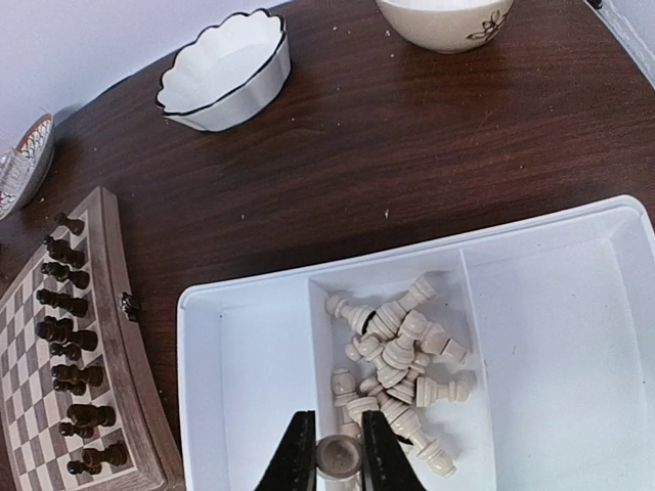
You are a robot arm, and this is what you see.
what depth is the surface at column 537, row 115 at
Roughly 20.9 centimeters

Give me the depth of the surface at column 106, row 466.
Roughly 18.7 centimeters

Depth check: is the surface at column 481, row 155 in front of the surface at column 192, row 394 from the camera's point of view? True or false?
False

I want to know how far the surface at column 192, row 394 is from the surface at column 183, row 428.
Roughly 2.1 centimeters

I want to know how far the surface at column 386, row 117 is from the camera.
Roughly 24.6 centimeters

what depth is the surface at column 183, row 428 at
Roughly 16.4 centimeters

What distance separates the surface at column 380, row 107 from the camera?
Roughly 25.1 centimeters

